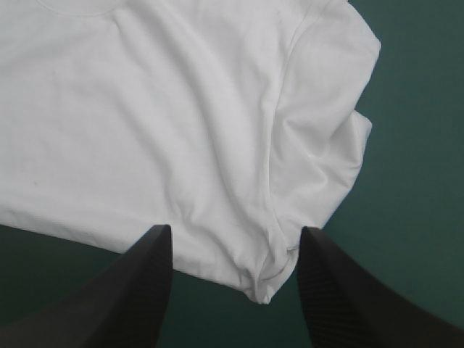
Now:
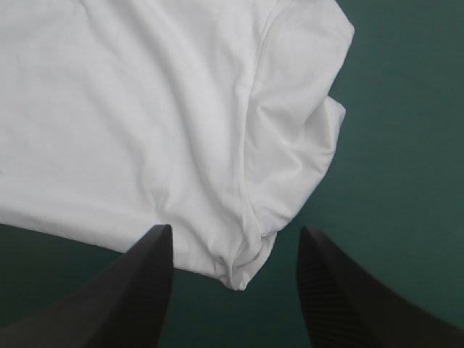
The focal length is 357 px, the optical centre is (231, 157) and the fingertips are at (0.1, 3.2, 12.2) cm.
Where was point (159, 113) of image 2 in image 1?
[186, 126]
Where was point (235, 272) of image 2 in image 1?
[260, 285]
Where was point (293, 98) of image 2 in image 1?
[319, 112]
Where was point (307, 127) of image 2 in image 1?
[332, 141]
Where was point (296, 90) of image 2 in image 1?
[322, 105]
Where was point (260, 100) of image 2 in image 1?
[286, 114]
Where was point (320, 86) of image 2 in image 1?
[346, 101]
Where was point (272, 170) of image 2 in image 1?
[298, 183]
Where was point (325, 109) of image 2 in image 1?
[351, 123]
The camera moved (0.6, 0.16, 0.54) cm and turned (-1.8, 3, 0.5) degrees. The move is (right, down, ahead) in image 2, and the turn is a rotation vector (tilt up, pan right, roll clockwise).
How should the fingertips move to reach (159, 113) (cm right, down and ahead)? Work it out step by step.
Match in image 1: (186, 126)
Lens distortion: small
Without the rotation = (186, 126) rotated by (1.8, -3, -0.5) degrees = (166, 115)
Shift in x = 166 - 159 = 7 px, too small to triangulate
Estimated depth: about 32.2 cm
Right of the camera = (x - centre x) * depth / focal length = (159 - 231) * 32.2 / 357 = -6.5 cm
Down from the camera = (y - centre y) * depth / focal length = (113 - 157) * 32.2 / 357 = -4.0 cm
From the fingertips = (right, down, depth) - fingertips = (-6.5, -4.0, 32.2) - (0.1, 3.2, 12.2) = (-6.6, -7.2, 20.0) cm
Between the fingers? no
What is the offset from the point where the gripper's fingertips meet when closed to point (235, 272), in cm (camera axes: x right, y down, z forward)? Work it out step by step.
Match in image 1: (260, 285)
Lens distortion: small
Without the rotation = (260, 285) rotated by (1.8, -3, -0.5) degrees = (242, 272)
Shift in x = 242 - 235 = 7 px, too small to triangulate
Estimated depth: about 29.6 cm
Right of the camera = (x - centre x) * depth / focal length = (235 - 231) * 29.6 / 357 = 0.3 cm
Down from the camera = (y - centre y) * depth / focal length = (272 - 157) * 29.6 / 357 = 9.5 cm
From the fingertips = (right, down, depth) - fingertips = (0.3, 9.5, 29.6) - (0.1, 3.2, 12.2) = (0.2, 6.3, 17.4) cm
Between the fingers? no
